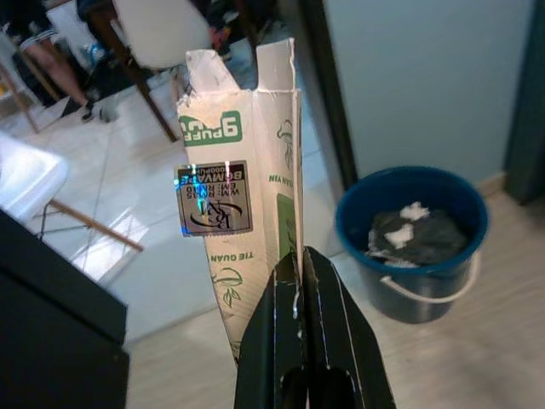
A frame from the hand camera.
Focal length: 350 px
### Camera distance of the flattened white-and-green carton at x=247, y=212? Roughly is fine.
13 cm

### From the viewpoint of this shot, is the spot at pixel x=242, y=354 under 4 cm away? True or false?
False

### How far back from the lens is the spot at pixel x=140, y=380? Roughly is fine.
94 cm

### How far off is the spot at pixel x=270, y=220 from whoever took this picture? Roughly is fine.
13 cm

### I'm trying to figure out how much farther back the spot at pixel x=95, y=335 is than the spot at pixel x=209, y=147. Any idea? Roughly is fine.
79 cm

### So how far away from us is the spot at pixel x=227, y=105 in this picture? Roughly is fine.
12 cm

